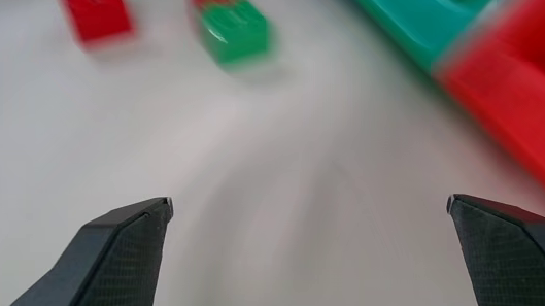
Width-wise, the green block seen at (x=235, y=33) comes in at 39 mm.
The green block seen at (x=235, y=33) sits 216 mm from the camera.
The distance from the camera to the red block seen at (x=98, y=17) comes out to 223 mm.
